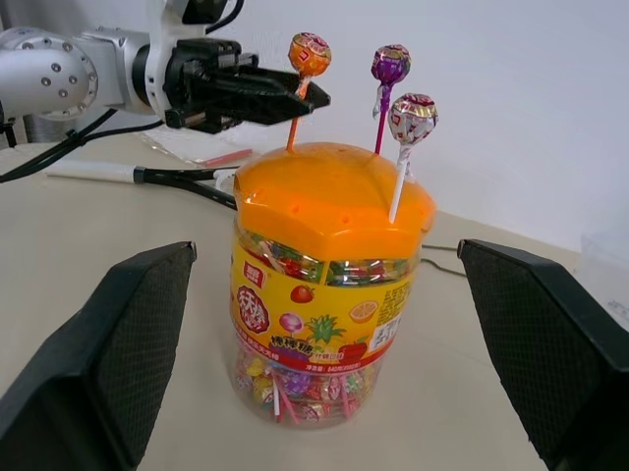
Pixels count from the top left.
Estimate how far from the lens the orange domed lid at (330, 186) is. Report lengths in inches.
~9.1 inches
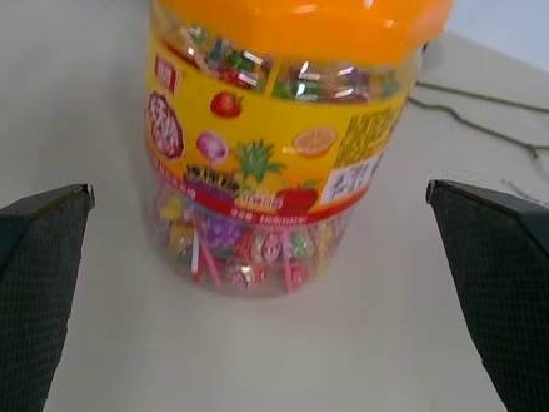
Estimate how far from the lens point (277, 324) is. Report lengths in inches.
~12.0 inches
